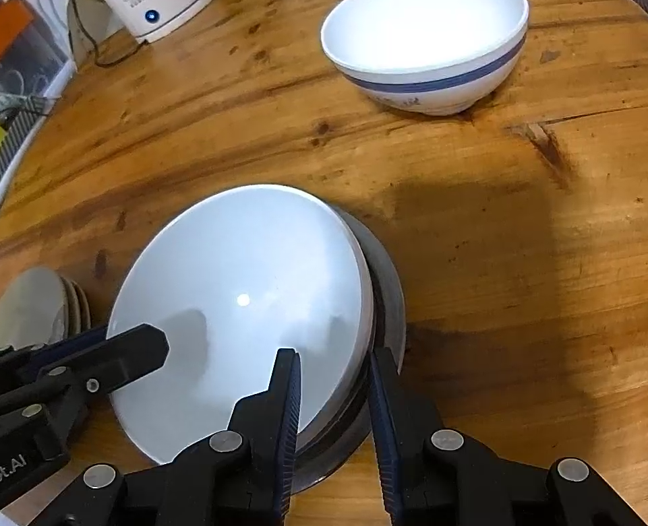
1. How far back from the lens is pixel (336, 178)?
Around 232 mm.
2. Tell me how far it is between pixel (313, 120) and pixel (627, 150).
Around 194 mm.
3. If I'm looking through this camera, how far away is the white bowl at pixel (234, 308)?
Around 183 mm.
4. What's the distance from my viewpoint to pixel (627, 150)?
Around 167 mm.
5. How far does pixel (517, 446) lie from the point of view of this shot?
Around 136 mm.
